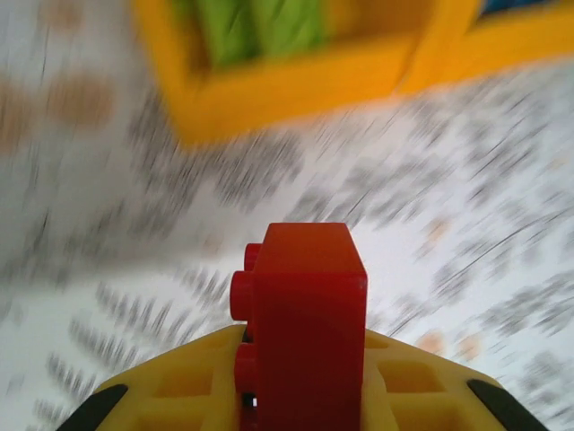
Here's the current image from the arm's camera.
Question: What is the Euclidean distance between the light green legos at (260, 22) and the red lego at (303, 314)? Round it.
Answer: Straight line: 0.12 m.

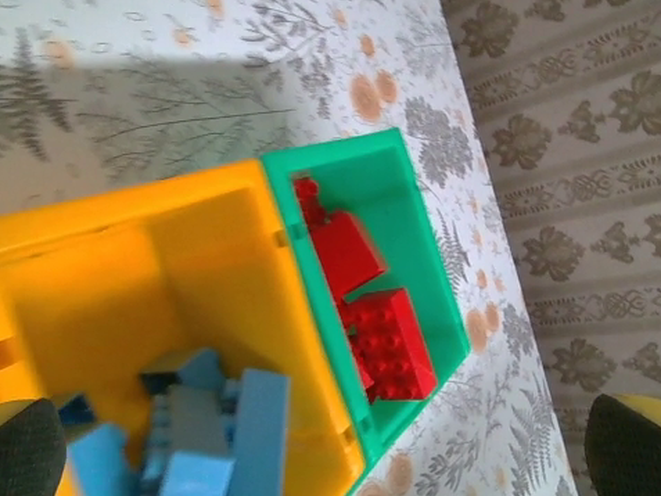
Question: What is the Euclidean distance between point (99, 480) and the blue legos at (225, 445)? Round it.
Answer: Straight line: 0.04 m.

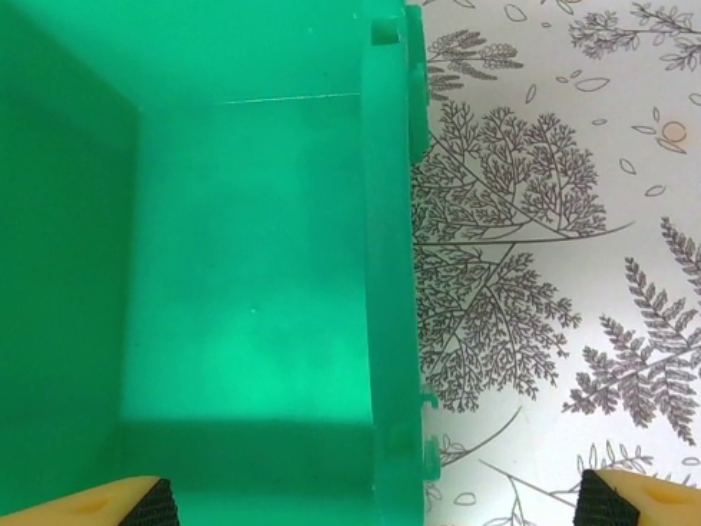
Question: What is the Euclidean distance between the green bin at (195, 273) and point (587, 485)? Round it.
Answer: Straight line: 0.16 m.

